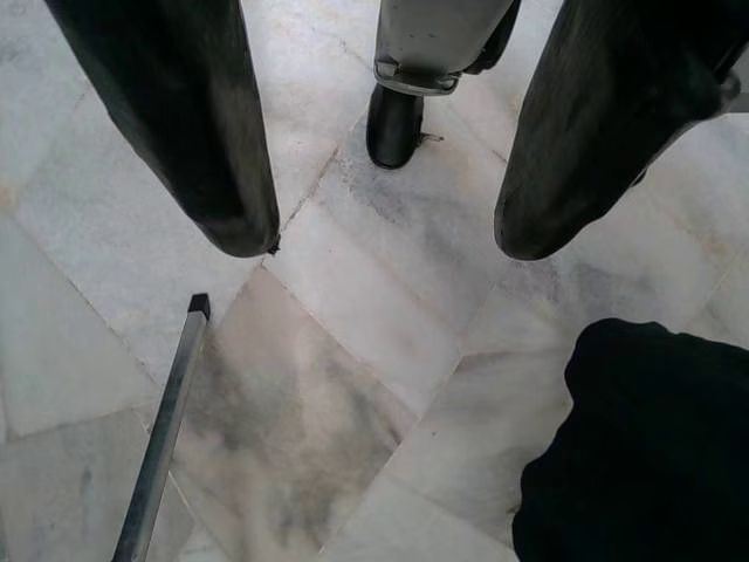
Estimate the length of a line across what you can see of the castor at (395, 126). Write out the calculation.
Physical size: about 6.8 cm
Opposite edges: (366, 126), (420, 126)
Apparent size = 420 - 366 = 54 px
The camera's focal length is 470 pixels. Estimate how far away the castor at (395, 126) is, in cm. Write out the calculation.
Depth = focal length * physical size / apparent size = 470 * 6.8 / 54 = 59.2 cm
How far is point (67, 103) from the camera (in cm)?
62.3
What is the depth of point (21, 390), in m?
0.644
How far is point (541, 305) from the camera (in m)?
0.644
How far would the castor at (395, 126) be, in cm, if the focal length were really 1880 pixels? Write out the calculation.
Depth = focal length * physical size / apparent size = 1880 * 6.8 / 54 = 236.7 cm
